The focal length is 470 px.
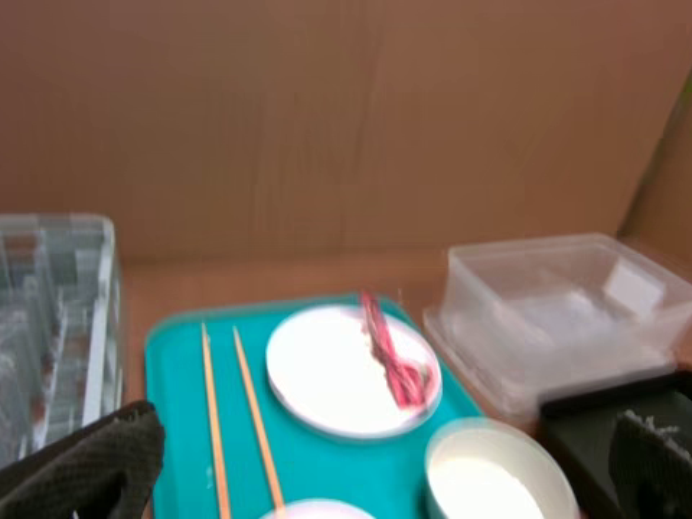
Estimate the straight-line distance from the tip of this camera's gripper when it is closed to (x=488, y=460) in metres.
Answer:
0.370

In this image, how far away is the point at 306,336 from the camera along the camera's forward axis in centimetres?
53.3

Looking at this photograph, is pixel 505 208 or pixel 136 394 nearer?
pixel 136 394

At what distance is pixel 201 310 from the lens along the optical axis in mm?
547

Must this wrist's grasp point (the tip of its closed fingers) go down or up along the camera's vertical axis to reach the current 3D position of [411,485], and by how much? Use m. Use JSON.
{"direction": "down", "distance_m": 0.162}

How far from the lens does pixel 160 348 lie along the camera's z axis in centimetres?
50.4

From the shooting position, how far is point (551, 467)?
0.383 m

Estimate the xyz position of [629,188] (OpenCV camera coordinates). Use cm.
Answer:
(59.3, -15.0, 92.8)

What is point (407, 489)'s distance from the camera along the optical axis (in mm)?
396

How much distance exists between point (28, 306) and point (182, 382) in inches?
5.74

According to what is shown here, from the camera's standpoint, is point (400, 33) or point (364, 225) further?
point (364, 225)

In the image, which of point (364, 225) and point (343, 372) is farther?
point (364, 225)

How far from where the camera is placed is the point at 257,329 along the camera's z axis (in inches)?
21.72

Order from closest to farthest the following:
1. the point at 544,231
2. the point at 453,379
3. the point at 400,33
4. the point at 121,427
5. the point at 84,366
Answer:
the point at 121,427 < the point at 84,366 < the point at 453,379 < the point at 400,33 < the point at 544,231

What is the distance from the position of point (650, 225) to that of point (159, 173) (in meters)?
0.963

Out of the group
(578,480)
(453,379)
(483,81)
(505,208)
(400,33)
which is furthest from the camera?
(505,208)

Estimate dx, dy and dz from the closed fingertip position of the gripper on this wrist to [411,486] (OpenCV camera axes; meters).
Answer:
(0.049, 0.162, 0.305)

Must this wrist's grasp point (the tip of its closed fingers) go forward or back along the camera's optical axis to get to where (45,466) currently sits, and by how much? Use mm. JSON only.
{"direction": "back", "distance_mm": 25}

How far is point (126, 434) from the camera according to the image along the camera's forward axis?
3.42 inches

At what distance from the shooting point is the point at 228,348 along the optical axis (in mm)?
520

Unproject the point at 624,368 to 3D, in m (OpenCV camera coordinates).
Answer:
(0.352, 0.137, 0.558)

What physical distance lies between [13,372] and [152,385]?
118mm

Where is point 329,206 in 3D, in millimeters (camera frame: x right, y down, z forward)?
(-23, -78, 702)

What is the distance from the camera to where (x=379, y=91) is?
2.084 ft

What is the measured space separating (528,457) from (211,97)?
515 millimetres

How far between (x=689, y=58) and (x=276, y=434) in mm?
947

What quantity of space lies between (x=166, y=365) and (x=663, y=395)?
57.7cm
